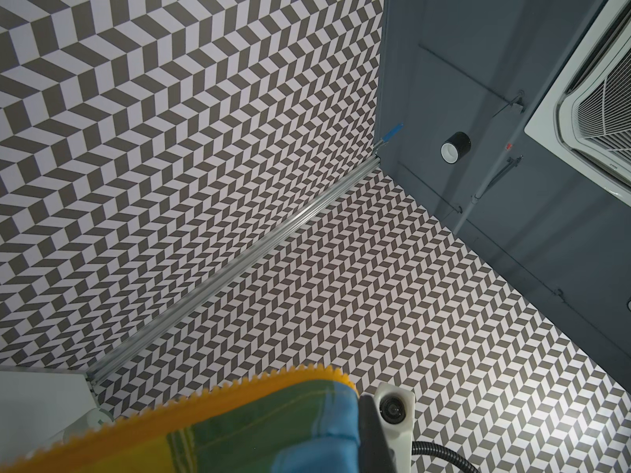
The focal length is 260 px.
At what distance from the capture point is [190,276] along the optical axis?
70.4cm

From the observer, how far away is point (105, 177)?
1.484ft

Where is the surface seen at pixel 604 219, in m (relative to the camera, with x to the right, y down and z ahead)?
(2.086, -0.130, 1.677)

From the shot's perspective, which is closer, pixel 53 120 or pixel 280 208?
pixel 53 120

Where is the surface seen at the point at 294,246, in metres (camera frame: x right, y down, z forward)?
(-0.054, 0.032, 0.782)

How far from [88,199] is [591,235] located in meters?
2.79

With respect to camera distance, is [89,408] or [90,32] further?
[89,408]

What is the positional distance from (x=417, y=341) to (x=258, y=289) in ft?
1.42

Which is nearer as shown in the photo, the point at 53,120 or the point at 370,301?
the point at 53,120

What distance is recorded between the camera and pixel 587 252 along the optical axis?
1.85 meters

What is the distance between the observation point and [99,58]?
37.4 cm

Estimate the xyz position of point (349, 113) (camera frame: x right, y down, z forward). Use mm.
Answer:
(94, -290, 692)

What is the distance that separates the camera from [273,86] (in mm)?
528

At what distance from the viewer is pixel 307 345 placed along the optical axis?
25.85 inches

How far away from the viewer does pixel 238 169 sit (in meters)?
0.59

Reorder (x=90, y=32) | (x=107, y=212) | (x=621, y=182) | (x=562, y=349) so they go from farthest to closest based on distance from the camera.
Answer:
(x=621, y=182) > (x=562, y=349) > (x=107, y=212) > (x=90, y=32)

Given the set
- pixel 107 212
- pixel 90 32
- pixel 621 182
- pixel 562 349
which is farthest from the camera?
pixel 621 182

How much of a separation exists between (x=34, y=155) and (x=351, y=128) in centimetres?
59.4

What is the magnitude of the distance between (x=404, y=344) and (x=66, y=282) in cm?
67.8

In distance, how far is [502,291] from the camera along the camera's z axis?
0.63 m

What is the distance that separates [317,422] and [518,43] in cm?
259.4

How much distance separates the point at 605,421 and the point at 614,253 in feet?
6.53

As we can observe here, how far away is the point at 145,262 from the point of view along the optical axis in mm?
593
